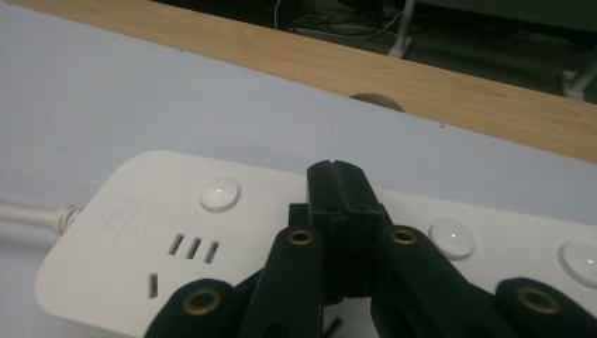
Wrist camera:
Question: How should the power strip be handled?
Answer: Press its buttons gently and keep metal out of the socket slots.

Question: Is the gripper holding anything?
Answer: No, its jaws look closed with nothing visible between them, just above the white power strip.

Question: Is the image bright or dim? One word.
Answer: Dim

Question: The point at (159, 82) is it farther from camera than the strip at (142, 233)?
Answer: Yes.

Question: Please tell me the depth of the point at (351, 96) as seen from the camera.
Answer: The depth at the point at (351, 96) is 9.3 in.

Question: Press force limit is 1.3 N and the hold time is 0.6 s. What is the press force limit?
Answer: The press force limit is 1.3 N.

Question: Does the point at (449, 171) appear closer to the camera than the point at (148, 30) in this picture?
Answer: Yes.

